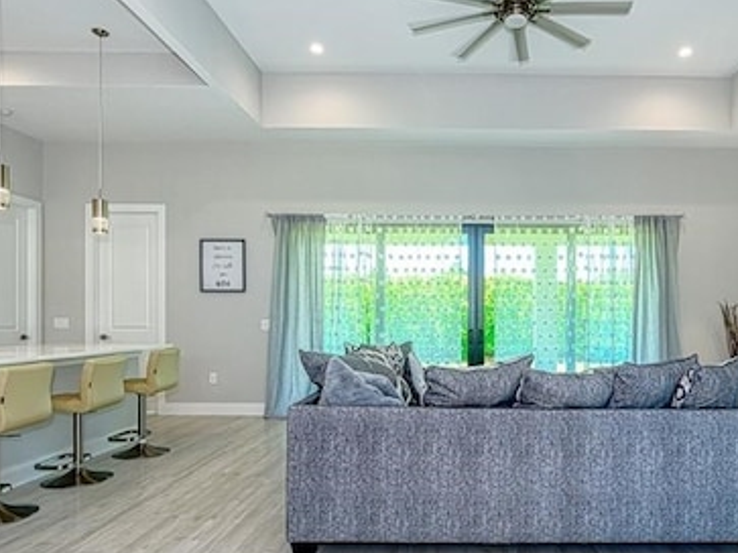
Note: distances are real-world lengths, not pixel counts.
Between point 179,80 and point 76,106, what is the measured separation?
51.9 inches

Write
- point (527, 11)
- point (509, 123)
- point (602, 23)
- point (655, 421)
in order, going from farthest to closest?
point (509, 123) > point (602, 23) > point (527, 11) > point (655, 421)

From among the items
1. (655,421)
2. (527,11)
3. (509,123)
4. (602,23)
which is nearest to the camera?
(655,421)

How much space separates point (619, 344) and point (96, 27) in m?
5.65

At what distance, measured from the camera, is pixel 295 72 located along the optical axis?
6373 mm

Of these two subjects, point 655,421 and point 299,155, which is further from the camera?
point 299,155

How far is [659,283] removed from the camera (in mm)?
6506

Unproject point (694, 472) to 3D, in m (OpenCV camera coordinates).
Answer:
(1.50, 0.91, 2.63)

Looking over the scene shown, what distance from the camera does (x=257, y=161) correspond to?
7227mm

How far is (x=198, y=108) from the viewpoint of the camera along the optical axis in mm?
6092

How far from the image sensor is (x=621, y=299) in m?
6.59

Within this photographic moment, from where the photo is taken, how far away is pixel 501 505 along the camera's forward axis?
8.97 feet

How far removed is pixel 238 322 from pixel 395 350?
3.19 meters

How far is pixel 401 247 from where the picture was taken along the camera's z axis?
6.99 m

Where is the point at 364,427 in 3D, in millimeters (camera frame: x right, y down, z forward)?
(-10, 700, 2823)

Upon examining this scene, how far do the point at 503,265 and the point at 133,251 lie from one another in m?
4.14

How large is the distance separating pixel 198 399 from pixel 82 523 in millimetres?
3670

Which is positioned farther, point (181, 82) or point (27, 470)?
point (181, 82)

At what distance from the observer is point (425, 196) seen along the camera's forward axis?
694 cm

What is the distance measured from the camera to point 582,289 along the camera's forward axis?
6649 mm

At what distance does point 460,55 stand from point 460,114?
1.55 m

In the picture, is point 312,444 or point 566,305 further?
point 566,305

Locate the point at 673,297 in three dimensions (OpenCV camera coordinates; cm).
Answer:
(339, 23, 647)
